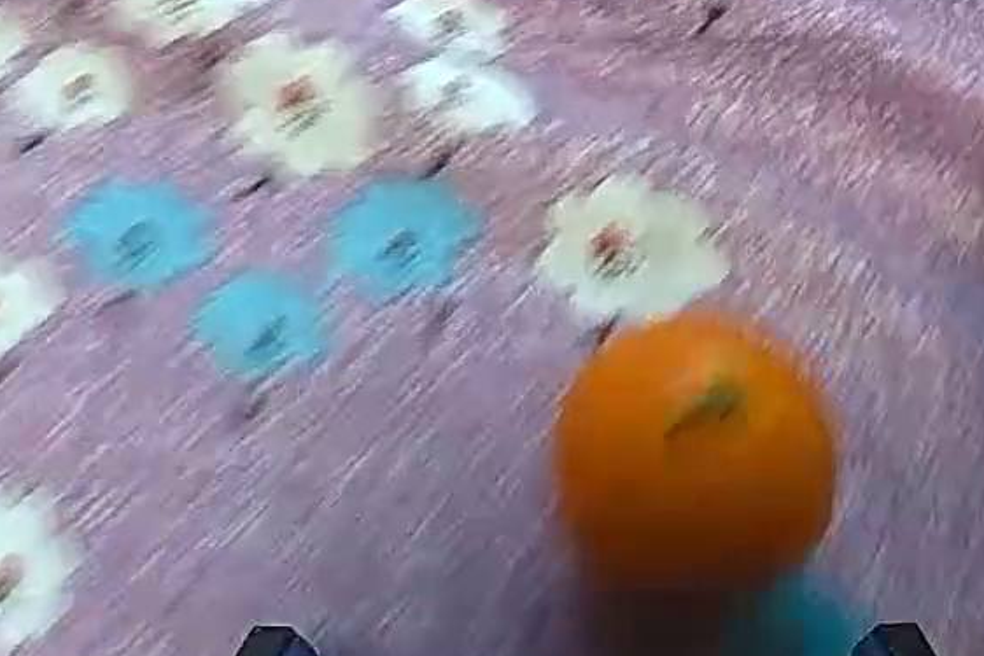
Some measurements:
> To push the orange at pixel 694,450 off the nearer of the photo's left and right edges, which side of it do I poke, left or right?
left
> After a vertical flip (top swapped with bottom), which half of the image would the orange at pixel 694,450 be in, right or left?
right
